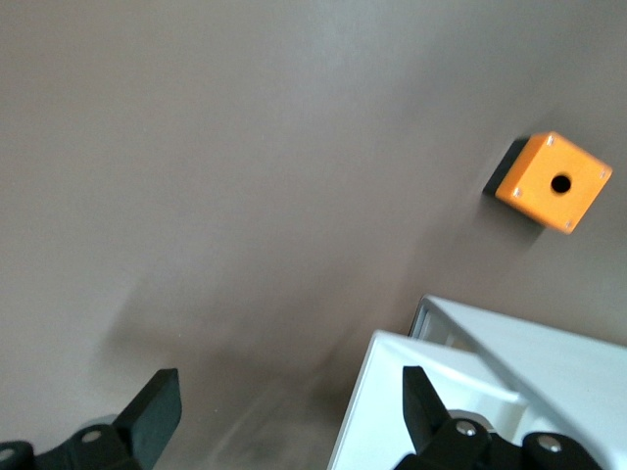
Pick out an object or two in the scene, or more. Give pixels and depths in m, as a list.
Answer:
- orange box [553,182]: 0.385 m

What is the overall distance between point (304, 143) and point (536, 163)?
23.9cm

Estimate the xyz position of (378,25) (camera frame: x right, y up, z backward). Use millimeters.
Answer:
(67, 225, -402)

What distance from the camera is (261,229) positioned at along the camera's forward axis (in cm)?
44.1

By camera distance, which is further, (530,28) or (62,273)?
(62,273)

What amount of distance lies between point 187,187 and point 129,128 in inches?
3.48

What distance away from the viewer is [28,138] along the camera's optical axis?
0.415 meters

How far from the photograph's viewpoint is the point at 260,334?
0.465 metres

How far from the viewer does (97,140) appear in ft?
1.369

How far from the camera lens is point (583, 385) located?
269 mm

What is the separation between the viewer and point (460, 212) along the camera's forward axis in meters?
0.442

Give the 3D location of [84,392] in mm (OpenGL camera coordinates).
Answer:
(-292, -197, -475)

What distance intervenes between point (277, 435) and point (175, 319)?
0.202 metres

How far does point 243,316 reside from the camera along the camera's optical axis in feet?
1.510

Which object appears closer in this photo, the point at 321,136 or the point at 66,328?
the point at 321,136

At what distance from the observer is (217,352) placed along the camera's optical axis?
1.536 feet

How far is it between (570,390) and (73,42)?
0.547 metres
